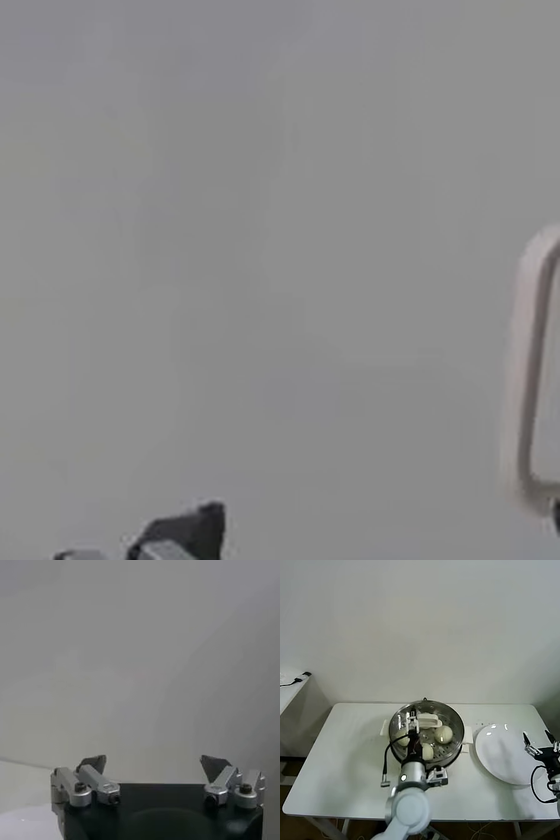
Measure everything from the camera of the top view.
As far as I can tell, the surface at (511, 3) is 57.7 centimetres from the camera.
As far as I can tell, the surface at (39, 391) is 60.8 centimetres from the camera.
As far as I can tell, the surface at (319, 553) is 60.7 centimetres from the camera.
